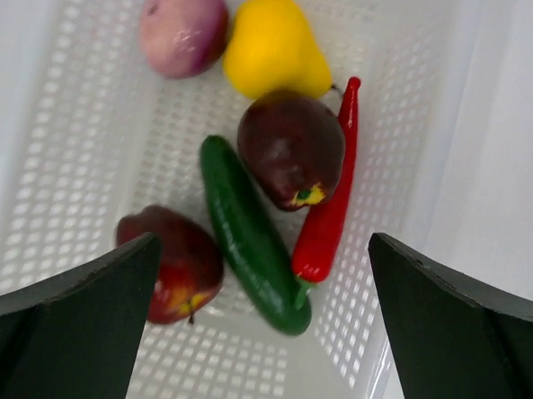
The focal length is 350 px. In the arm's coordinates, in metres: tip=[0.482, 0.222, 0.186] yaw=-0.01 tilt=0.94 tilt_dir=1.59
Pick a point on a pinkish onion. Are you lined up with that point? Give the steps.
Pinkish onion: at (184, 18)
Where the gripper would land if it went straight down: (272, 228)
Offset right in the image: about -0.061 m
Offset up in the image: about 0.148 m
Image right, in the arm's axes = (cos(yaw), sin(yaw)) = (cos(-0.01), sin(-0.01)) = (1.000, -0.010)
Image up, in the arm's axes = (-sin(yaw), cos(yaw)) = (0.010, 1.000)
Move = offset right * image right + offset up * image up = -0.061 * (1.000, -0.010) + 0.148 * (0.010, 1.000) = (-0.060, 0.149) m
Goal = tip + move = (0.482, 0.222) + (-0.060, 0.149) = (0.422, 0.371) m
Length of the move = sqrt((-0.060)^2 + 0.149^2) = 0.161 m
Lined up (within 0.02 m)? 0.161 >= 0.02, so no
